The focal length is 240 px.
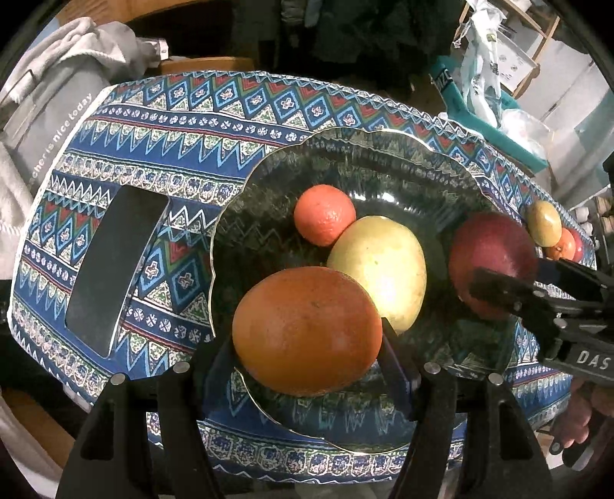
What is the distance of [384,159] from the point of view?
0.611 feet

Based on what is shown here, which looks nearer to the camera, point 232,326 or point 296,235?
point 232,326

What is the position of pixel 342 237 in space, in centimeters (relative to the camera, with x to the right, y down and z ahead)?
(2.4, -1.4, 15.0)

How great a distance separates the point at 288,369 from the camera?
7.5 cm

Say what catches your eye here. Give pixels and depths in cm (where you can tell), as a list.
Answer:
- cloth (161, 127): 20.1 cm
- yellow pear (380, 273): 12.6 cm
- dark red apple (491, 253): 10.7 cm
- black phone (115, 265): 16.1 cm
- large orange (307, 330): 7.6 cm
- dark green glass plate (345, 161)

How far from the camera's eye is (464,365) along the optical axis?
160mm

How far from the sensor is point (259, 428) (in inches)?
5.28

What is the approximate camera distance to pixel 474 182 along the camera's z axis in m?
0.162

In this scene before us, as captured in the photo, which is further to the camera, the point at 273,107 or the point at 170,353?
the point at 273,107

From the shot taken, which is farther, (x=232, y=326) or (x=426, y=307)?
(x=426, y=307)

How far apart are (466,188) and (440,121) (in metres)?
0.140

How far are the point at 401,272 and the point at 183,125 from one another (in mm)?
257

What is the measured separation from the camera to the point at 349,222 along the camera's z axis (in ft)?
0.544

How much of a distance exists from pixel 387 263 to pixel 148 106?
0.312 metres

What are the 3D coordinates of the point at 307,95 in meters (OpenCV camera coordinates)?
(0.003, -0.184, 0.218)

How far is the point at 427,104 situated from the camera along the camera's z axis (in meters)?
0.403

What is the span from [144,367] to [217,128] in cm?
23.8

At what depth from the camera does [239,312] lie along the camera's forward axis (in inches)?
3.43
